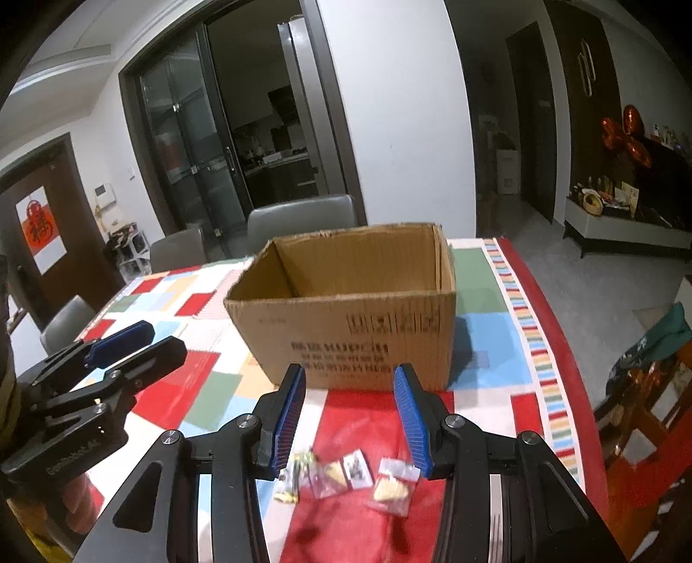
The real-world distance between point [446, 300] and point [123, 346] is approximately 247 mm.
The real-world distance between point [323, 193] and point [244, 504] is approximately 1720 mm.
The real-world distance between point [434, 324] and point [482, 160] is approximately 3495 mm.
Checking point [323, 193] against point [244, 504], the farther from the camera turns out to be point [323, 193].
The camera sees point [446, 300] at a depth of 205 mm.
